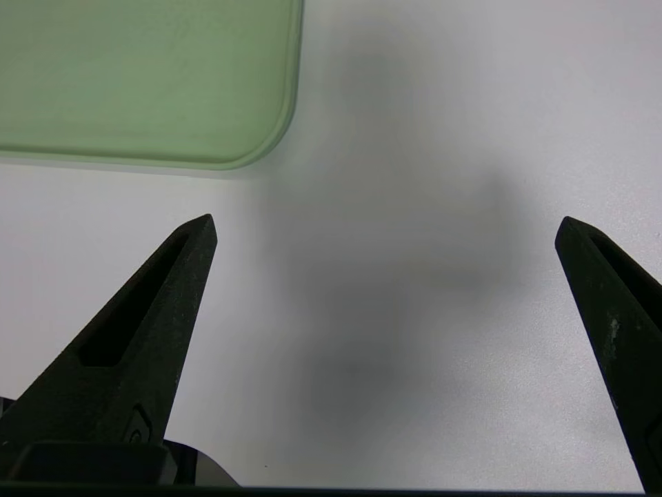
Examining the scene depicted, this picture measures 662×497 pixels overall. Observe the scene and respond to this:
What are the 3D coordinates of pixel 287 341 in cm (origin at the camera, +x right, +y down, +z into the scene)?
(-2.1, 4.5, 21.6)

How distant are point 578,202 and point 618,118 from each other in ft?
0.116

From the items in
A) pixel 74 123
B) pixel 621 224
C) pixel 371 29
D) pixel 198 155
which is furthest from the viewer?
pixel 74 123

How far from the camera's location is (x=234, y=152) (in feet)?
0.713

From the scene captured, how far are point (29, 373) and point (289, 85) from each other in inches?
8.84

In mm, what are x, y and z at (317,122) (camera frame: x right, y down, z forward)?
(-6, -58, 206)

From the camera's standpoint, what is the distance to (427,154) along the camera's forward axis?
19.2cm

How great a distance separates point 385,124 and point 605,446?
162 millimetres

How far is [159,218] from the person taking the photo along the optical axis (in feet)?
0.767

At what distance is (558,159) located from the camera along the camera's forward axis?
0.581 ft

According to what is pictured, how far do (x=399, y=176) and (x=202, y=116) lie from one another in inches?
4.02

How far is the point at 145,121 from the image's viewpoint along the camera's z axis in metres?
0.231

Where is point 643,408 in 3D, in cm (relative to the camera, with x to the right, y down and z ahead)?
(5.6, 2.9, 7.8)

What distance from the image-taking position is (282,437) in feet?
0.717

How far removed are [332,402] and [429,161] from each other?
0.119 metres

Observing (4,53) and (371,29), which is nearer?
(371,29)

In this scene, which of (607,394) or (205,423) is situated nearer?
(607,394)

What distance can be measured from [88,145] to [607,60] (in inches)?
9.81

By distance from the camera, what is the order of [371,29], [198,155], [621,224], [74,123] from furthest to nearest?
1. [74,123]
2. [198,155]
3. [371,29]
4. [621,224]

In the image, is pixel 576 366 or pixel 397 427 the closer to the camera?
pixel 576 366

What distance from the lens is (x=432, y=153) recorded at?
19.2cm

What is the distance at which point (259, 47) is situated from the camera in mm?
211

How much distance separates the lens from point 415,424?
0.199 meters
